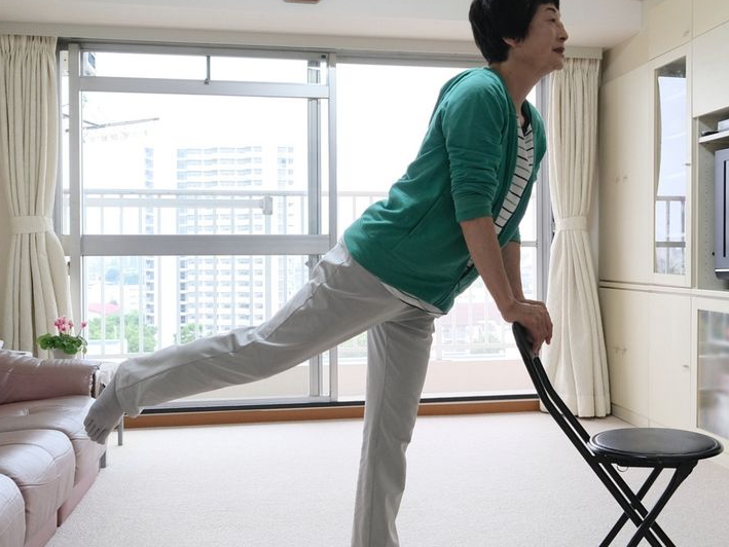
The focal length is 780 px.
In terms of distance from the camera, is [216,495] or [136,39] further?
[136,39]

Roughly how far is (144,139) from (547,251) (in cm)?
246

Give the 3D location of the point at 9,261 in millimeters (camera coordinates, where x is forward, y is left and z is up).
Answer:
(4143, 1842, 61)

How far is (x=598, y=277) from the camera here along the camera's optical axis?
183 inches

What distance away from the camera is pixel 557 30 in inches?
72.1

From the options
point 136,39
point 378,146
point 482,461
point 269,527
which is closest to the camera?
point 269,527

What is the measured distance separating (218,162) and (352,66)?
38.3 inches

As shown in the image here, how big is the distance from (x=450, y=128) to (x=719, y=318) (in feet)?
7.34

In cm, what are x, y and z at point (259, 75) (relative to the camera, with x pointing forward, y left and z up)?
(449, 60, 113)

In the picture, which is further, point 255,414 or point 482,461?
point 255,414

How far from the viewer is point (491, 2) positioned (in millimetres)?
1843

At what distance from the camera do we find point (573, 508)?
109 inches

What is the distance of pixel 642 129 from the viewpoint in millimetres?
4119

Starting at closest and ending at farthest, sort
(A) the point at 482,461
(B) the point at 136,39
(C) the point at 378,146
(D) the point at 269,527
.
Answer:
(D) the point at 269,527, (A) the point at 482,461, (B) the point at 136,39, (C) the point at 378,146

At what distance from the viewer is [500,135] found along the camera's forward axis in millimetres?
1705

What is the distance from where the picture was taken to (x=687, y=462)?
1552 millimetres

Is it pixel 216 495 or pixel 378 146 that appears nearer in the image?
pixel 216 495

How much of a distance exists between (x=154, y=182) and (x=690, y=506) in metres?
3.20

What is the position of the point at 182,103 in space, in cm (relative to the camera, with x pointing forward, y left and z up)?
(445, 102, 96)

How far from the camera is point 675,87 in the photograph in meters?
3.84

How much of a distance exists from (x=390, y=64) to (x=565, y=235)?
4.75 ft

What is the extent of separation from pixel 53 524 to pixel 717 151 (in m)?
3.09

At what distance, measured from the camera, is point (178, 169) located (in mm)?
4471
